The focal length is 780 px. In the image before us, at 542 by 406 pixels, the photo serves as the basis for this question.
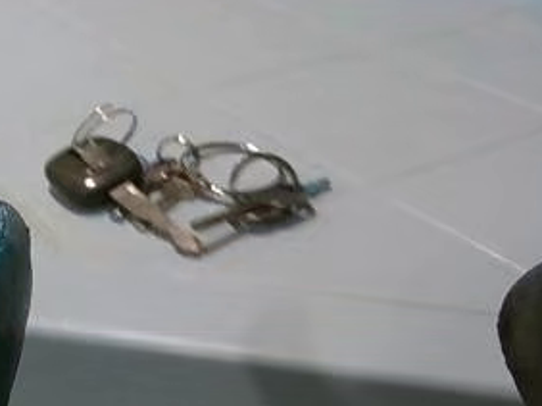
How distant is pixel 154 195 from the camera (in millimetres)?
292

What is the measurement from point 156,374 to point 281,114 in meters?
0.165

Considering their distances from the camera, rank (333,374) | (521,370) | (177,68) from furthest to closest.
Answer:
1. (177,68)
2. (333,374)
3. (521,370)

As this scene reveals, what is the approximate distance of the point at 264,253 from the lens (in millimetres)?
271

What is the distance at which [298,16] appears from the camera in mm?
474

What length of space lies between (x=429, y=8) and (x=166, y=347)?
1.107ft

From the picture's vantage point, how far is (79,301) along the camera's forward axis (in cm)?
24.5

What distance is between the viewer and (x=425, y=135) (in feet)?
1.142

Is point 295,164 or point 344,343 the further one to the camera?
point 295,164

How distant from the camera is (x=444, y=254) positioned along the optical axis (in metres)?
0.273

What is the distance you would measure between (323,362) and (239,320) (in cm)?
3.1

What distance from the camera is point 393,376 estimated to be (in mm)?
223

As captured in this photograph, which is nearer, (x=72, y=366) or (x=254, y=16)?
(x=72, y=366)

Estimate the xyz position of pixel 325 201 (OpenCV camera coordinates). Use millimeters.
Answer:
(21, 0, 299)

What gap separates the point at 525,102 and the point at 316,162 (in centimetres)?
12.2

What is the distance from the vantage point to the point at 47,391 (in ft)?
0.769

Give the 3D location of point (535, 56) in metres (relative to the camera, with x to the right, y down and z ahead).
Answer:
(0.141, -0.078, 0.434)
